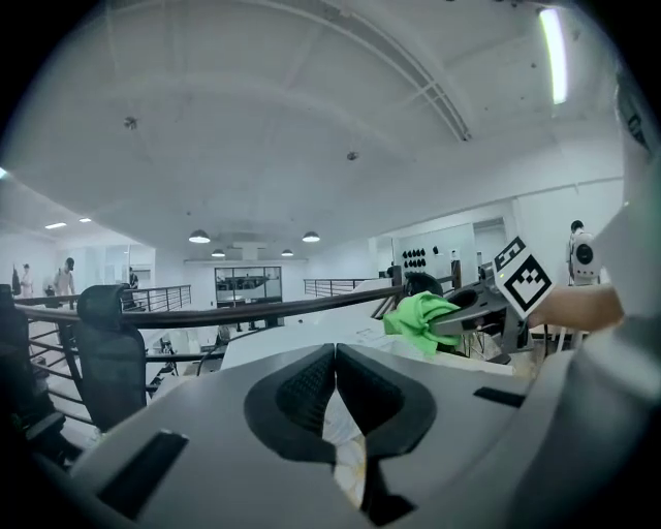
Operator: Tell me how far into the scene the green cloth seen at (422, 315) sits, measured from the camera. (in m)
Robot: Approx. 0.23 m
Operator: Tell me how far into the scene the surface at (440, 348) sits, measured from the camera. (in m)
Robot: Approx. 0.67 m
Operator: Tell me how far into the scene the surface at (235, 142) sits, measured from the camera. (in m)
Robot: Approx. 2.03 m
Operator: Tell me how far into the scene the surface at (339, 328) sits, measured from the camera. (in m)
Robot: Approx. 0.50 m
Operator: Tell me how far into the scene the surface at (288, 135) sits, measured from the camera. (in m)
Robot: Approx. 2.21 m
